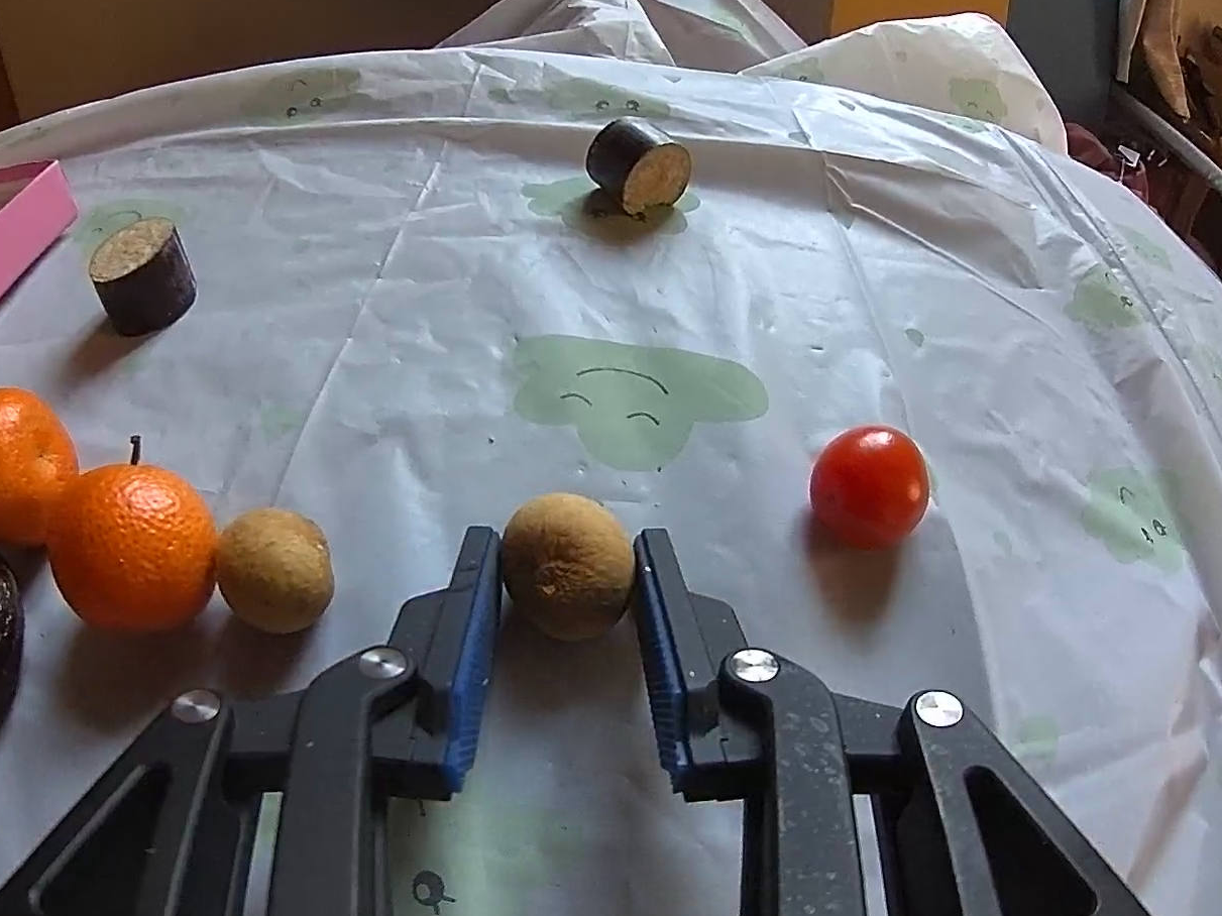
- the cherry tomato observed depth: 12.2 cm
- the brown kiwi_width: 2.4 cm
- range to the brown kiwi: 10.7 cm
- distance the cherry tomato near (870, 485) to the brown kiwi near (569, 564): 6.8 cm
